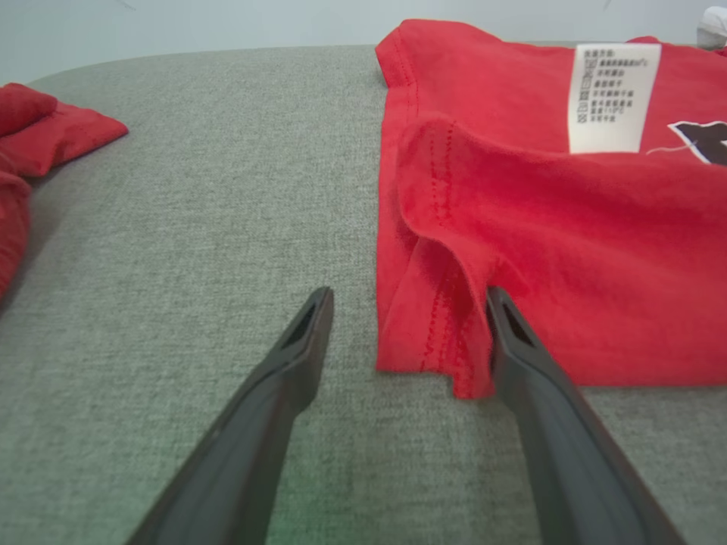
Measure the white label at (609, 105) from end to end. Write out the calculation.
True size ≈ 3.0 cm
Edges: (603, 152), (619, 43)
Size in the image = √((619 - 603)² + (152 - 43)²) = 110 px
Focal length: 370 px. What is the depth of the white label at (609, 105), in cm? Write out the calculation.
Distance = focal length · true size / size in the image = 370 · 3.0 / 110 = 10.1 cm
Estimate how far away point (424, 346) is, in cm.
9.8
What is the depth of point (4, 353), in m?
0.10
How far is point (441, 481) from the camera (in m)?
0.08
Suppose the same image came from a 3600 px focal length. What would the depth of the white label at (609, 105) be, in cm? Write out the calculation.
Distance = focal length · true size / size in the image = 3600 · 3.0 / 110 = 98.2 cm
